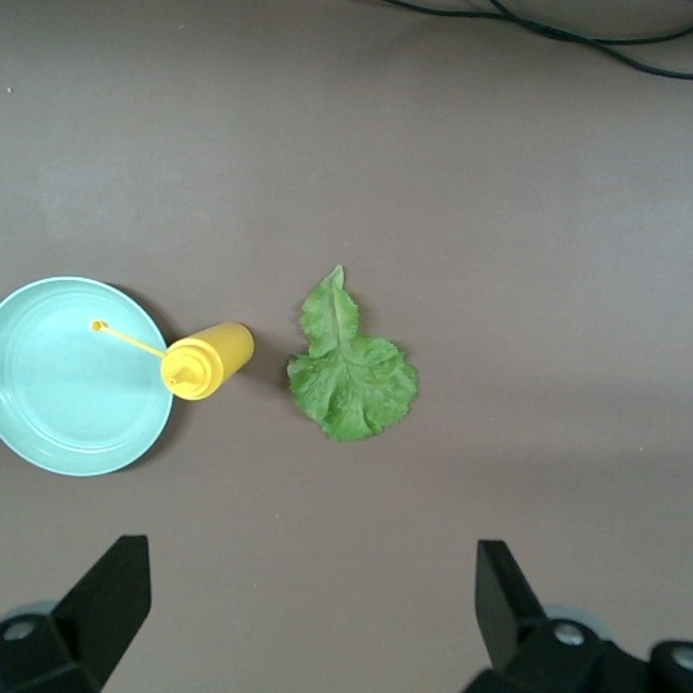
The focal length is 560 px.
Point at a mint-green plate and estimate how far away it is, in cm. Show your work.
Location: (77, 400)
Edge pixels: (56, 277), (86, 474)
Size in pixels = sqrt((86 - 56)^2 + (474 - 277)^2) = 199 px
Real size: about 19.7 cm
Depth = focal length * real size / size in pixels = 560 * 19.7 / 199 = 55.4 cm
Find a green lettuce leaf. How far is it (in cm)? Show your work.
Location: (355, 383)
Edge pixels: (301, 310), (385, 426)
Size in pixels = sqrt((385 - 301)^2 + (426 - 310)^2) = 143 px
Real size: about 14.3 cm
Depth = focal length * real size / size in pixels = 560 * 14.3 / 143 = 56.0 cm
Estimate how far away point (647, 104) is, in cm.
52.2
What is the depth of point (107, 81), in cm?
53.0
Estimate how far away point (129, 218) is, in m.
0.547
